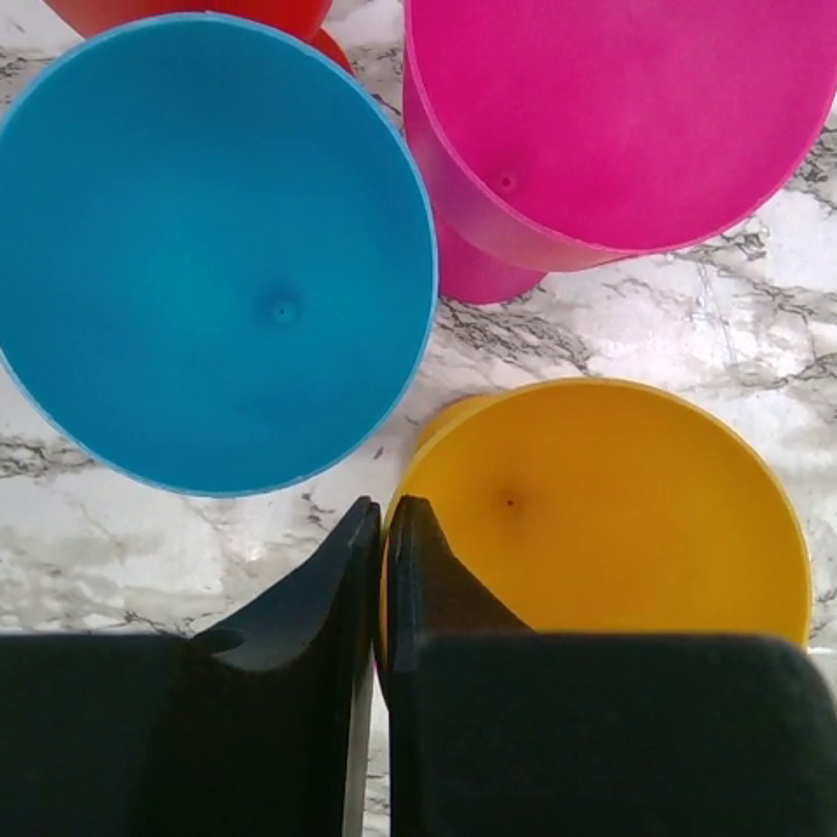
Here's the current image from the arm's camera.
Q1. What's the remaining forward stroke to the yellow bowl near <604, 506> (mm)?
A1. About 13 mm.

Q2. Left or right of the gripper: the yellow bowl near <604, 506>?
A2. Right.

